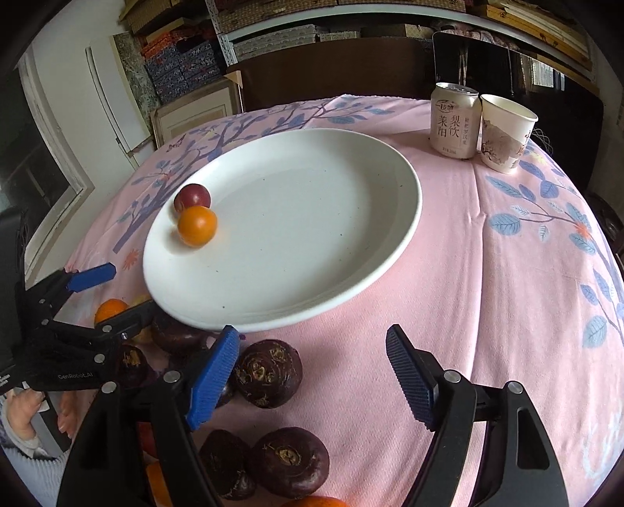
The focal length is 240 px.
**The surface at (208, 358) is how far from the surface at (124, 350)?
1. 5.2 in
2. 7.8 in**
1.

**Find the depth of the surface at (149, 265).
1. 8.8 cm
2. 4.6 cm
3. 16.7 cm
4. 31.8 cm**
3.

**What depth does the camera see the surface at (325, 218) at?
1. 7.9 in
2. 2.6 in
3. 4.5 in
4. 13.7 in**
1.

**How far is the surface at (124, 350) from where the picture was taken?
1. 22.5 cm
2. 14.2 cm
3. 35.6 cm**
2.

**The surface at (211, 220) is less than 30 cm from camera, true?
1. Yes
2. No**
1.

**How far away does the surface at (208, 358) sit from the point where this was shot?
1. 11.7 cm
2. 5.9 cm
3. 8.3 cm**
3.

